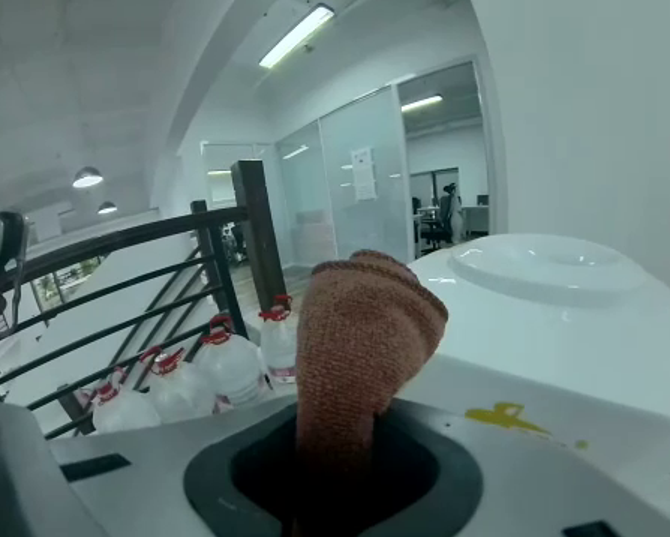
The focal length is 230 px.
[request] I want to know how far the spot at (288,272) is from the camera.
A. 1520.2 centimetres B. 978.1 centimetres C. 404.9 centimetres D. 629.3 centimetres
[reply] C
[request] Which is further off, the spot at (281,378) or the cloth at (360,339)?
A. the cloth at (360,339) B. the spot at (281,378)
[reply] B
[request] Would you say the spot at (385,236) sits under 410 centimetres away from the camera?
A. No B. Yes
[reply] B
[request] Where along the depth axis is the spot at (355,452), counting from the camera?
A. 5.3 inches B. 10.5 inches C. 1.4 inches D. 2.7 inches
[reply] D
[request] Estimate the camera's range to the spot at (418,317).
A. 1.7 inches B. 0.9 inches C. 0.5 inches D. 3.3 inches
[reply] D
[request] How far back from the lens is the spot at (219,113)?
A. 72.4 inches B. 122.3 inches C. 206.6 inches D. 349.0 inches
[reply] B
